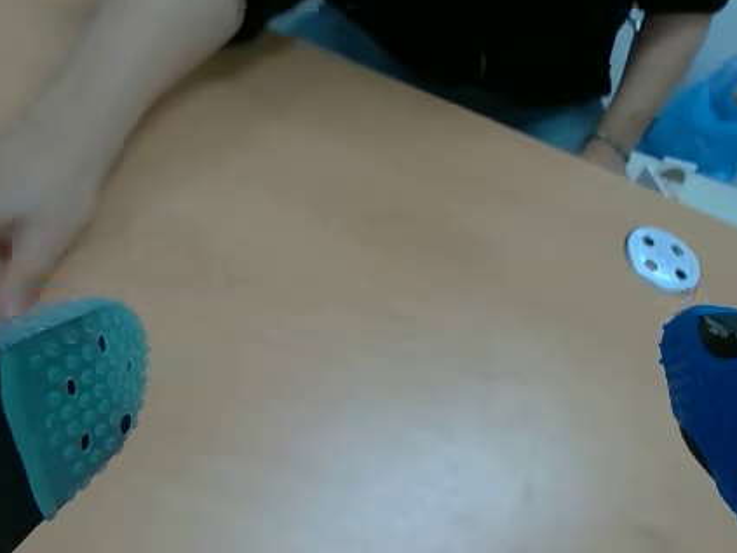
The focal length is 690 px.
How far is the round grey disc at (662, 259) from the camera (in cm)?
60.7
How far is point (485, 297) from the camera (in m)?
0.52
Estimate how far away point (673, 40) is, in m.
0.88
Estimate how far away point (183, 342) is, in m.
0.41
